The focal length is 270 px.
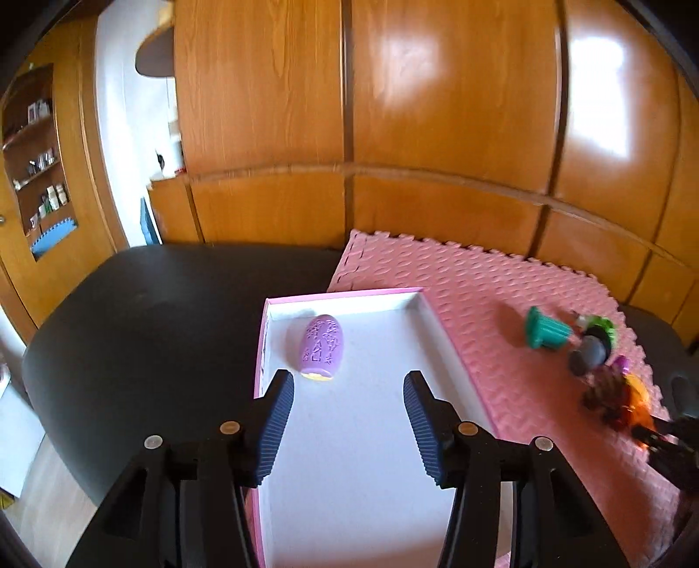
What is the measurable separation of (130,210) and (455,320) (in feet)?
6.023

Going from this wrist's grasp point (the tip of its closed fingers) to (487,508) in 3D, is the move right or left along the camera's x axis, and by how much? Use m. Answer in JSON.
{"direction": "right", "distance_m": 0.032}

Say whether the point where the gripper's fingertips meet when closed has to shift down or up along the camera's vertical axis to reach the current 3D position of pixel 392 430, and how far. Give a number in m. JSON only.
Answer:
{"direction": "down", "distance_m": 0.072}

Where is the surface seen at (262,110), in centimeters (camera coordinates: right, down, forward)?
(-15.4, -35.3, 37.7)

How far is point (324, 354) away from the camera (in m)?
0.244

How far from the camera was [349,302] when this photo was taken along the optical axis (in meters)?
0.307

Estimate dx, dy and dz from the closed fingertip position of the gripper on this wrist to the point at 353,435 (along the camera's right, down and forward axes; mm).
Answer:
(5, 74, 75)

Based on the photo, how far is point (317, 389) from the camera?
24.0 centimetres

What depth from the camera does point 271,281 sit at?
1.416 ft

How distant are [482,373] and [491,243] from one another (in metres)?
0.308

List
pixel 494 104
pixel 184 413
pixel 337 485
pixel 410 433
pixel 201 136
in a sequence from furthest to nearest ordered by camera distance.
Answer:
pixel 201 136 > pixel 494 104 > pixel 184 413 > pixel 410 433 > pixel 337 485

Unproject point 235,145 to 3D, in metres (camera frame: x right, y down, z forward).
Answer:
(-0.221, -0.314, 0.429)

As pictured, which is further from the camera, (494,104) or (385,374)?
(494,104)

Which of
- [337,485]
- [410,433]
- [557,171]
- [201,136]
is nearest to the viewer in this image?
[337,485]

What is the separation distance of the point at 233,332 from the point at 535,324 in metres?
0.390

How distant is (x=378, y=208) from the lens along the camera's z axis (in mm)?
470

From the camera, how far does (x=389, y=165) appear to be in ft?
1.356

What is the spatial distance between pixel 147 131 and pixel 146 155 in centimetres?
13.9

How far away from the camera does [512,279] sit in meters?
0.391

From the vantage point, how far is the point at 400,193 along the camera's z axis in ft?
1.451

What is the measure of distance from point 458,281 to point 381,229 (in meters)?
0.187

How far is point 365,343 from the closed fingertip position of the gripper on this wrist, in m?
0.154

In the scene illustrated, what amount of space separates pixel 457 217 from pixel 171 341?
517mm

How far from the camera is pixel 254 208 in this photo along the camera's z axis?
517 millimetres

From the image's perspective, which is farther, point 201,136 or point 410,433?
point 201,136

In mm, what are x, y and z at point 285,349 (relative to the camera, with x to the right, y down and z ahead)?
(-64, 46, 273)

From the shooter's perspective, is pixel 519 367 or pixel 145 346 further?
pixel 145 346
